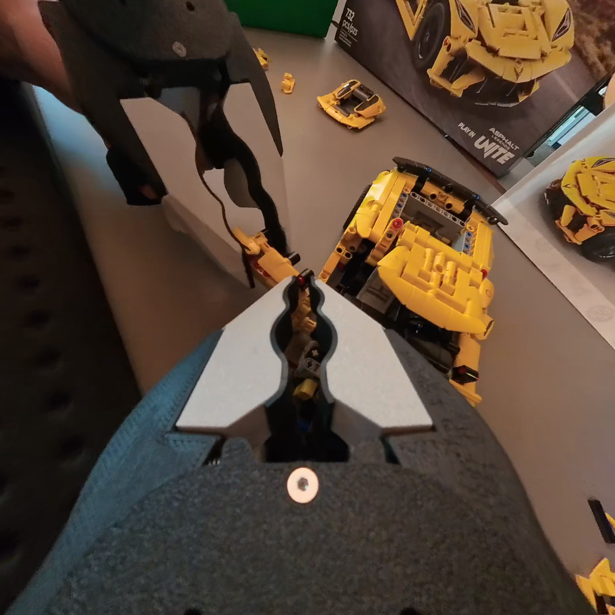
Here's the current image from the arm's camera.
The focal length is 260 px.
closer to viewer the spot at (x=582, y=535) vs the spot at (x=591, y=67): The spot at (x=582, y=535)
Euclidean the spot at (x=209, y=162)–the spot at (x=331, y=147): 0.19 m
the spot at (x=86, y=446) depth: 0.11 m
